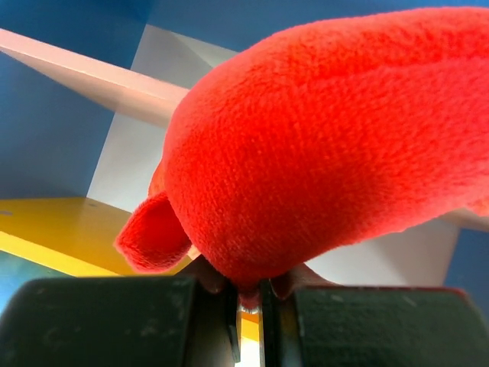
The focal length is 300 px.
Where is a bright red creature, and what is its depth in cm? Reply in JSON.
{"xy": [328, 138], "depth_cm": 6.2}
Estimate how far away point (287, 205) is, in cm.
6.8
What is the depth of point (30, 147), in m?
0.285
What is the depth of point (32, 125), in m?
0.280
